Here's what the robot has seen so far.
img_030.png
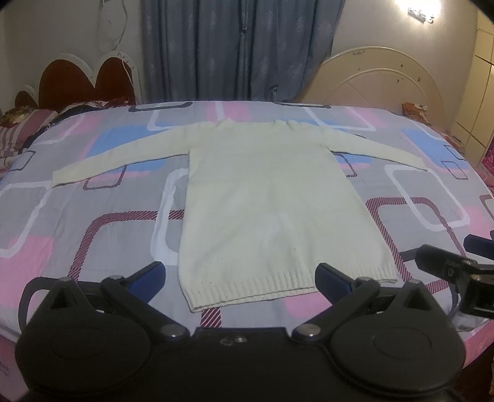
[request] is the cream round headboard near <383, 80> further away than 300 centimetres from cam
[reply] No.
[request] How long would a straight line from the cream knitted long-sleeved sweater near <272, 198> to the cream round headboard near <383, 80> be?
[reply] approx 188.4 centimetres
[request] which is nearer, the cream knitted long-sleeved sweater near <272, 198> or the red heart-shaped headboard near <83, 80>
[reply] The cream knitted long-sleeved sweater is the nearer one.
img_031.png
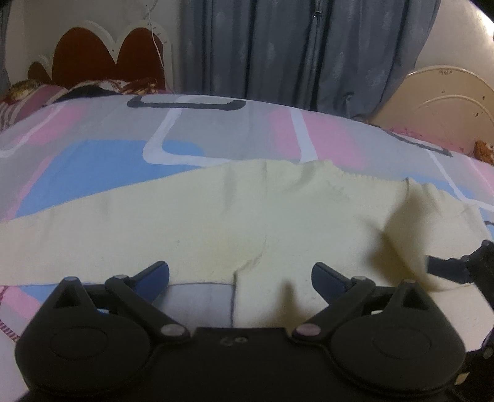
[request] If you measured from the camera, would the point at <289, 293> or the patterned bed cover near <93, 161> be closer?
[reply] Closer: the point at <289, 293>
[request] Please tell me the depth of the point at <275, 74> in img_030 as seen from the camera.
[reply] It's roughly 140.6 centimetres from the lens.
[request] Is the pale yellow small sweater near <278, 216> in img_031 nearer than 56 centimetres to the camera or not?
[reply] Yes.
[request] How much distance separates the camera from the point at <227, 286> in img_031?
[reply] Looks like 18.4 centimetres.
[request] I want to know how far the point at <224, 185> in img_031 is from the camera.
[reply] It's about 26.0 centimetres away.
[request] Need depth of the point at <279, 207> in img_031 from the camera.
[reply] 24.0 centimetres or so.
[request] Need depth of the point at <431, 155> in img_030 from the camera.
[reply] 62.0 centimetres, roughly.
